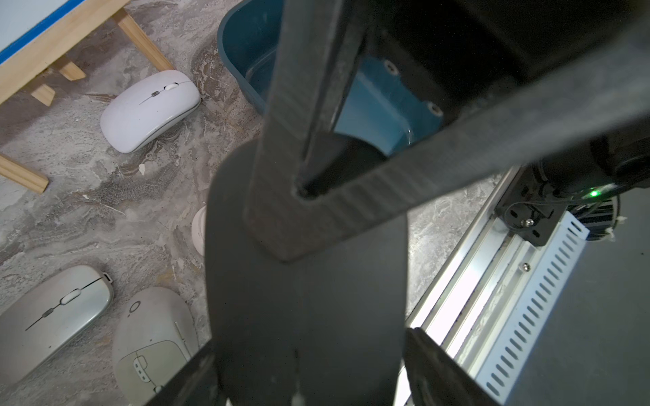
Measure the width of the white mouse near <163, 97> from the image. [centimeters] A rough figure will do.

6

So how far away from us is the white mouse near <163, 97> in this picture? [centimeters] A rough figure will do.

25

